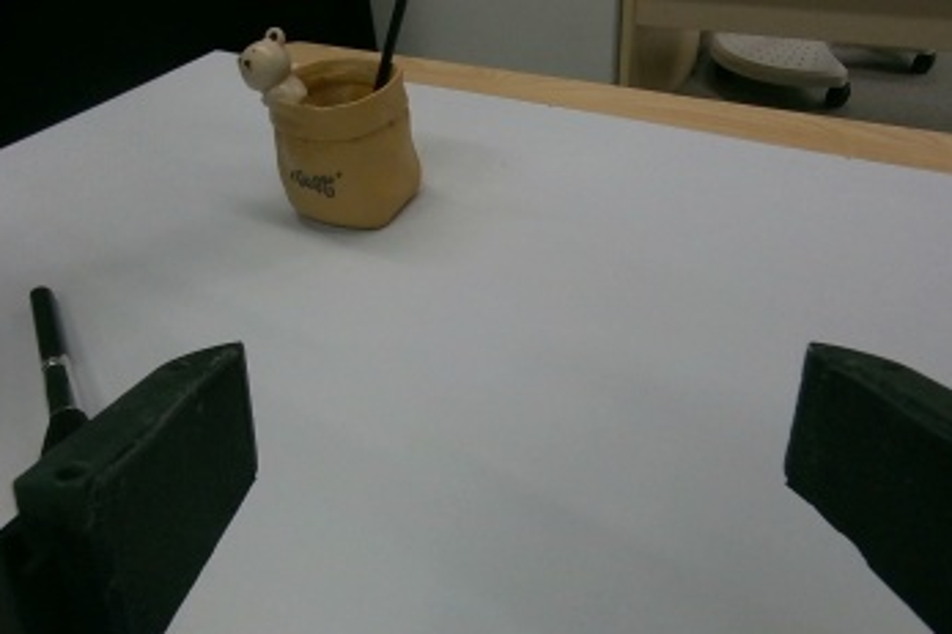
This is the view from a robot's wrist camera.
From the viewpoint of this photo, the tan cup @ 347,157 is 32 cm away.
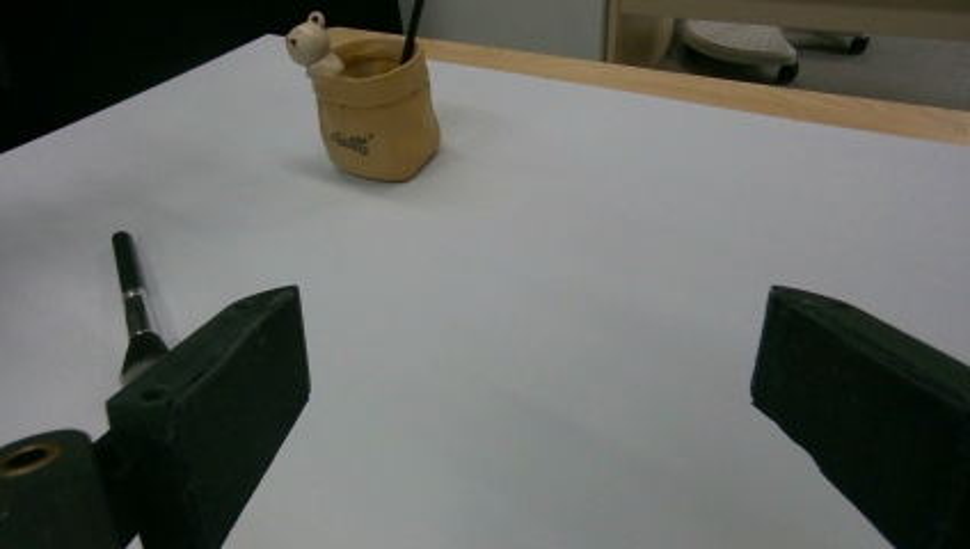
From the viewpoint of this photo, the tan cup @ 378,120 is 32 cm away.
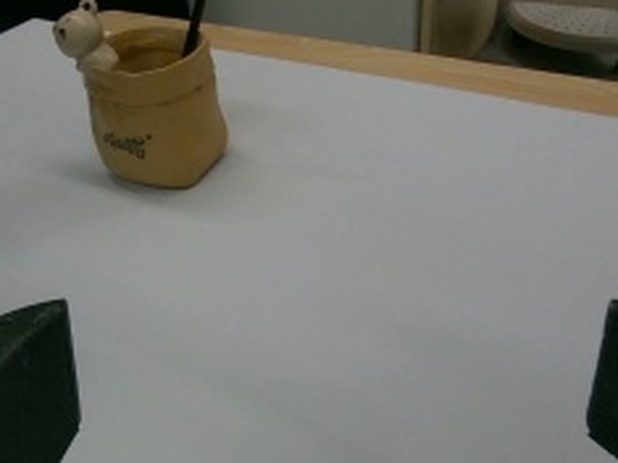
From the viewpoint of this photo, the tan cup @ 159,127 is 33 cm away.
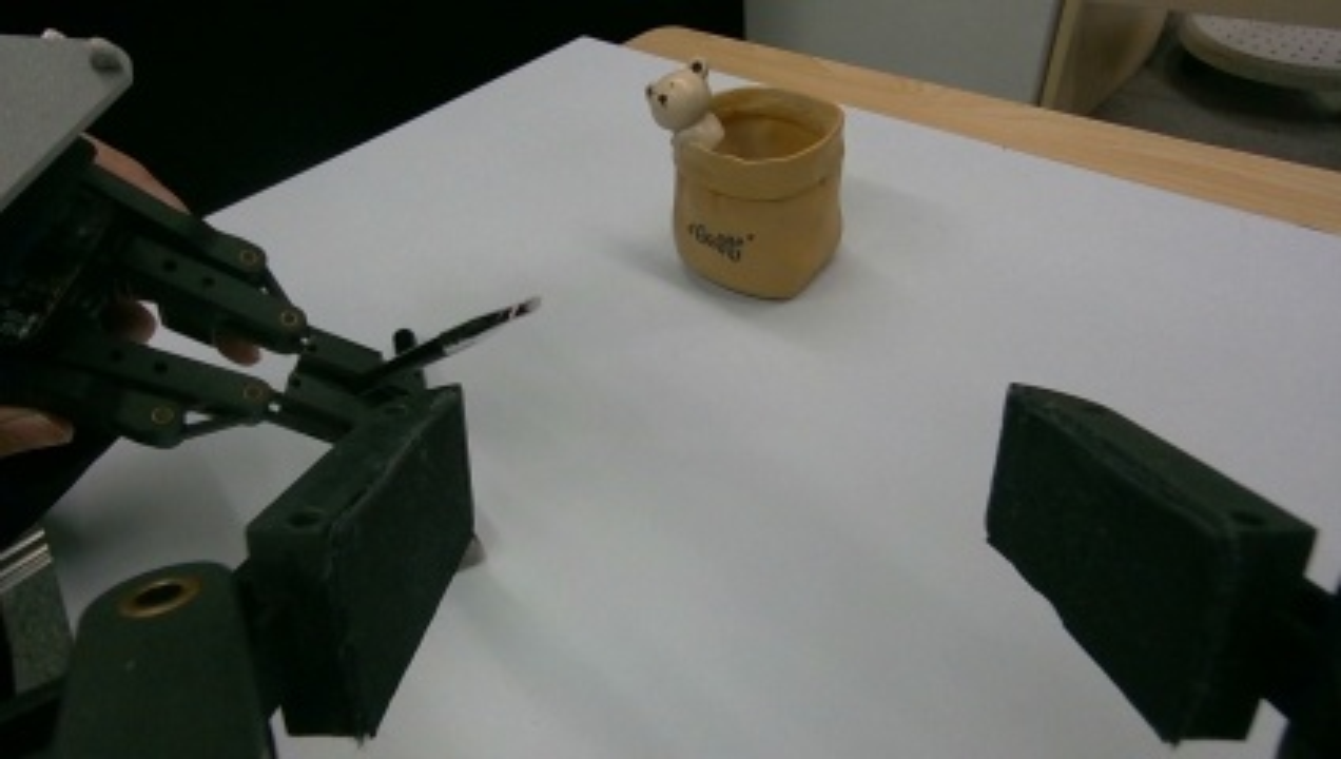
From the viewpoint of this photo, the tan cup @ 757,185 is 29 cm away.
